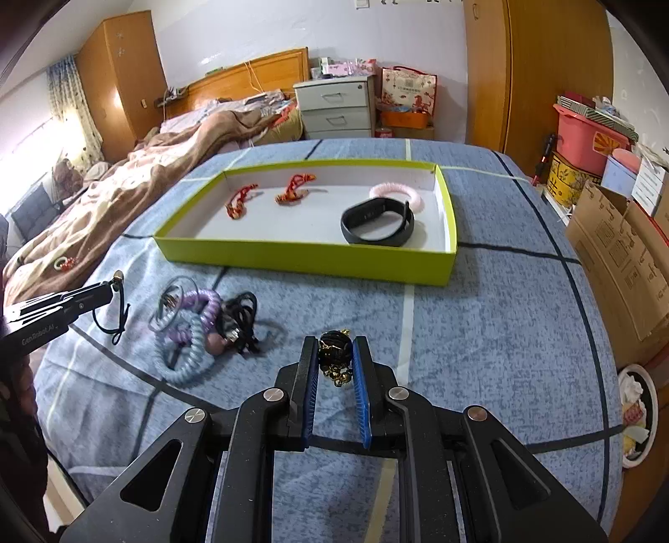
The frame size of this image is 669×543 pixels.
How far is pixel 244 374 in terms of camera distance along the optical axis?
0.480 ft

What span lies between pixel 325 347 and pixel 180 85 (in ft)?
8.540

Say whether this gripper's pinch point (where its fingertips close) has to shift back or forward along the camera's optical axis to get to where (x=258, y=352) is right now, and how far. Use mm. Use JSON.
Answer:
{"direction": "forward", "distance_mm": 27}

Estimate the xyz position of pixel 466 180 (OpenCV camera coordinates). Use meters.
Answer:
(0.168, -0.127, 0.274)

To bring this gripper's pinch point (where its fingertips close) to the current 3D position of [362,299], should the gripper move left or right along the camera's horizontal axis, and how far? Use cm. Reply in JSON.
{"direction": "right", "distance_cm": 2.0}

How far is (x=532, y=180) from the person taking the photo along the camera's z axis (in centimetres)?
76.4

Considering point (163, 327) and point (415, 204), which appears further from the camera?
point (415, 204)

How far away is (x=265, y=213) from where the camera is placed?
265 millimetres

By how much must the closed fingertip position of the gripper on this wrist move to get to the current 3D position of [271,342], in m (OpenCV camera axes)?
(-0.041, 0.003, 0.032)

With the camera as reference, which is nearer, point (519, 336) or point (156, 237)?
point (519, 336)

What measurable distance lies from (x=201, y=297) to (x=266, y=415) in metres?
0.151

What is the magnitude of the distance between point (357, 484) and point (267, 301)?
135 millimetres

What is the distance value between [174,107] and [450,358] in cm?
262.2

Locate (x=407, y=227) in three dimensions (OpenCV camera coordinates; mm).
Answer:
(60, -43, 198)

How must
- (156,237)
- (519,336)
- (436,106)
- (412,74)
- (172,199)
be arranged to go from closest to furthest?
(519,336) → (156,237) → (172,199) → (412,74) → (436,106)

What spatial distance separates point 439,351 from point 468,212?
0.523 feet

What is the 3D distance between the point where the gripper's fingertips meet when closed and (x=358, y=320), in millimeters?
40

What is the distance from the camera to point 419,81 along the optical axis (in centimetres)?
112.6

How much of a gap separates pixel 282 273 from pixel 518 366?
183 mm

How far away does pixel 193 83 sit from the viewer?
4.693ft

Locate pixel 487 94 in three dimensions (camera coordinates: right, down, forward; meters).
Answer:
(0.724, -0.872, 0.795)

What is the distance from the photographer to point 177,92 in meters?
1.454

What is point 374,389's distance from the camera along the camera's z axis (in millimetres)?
82

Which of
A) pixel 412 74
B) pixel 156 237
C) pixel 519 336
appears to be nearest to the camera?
pixel 519 336

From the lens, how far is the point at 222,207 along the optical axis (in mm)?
294

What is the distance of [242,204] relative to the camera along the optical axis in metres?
0.280
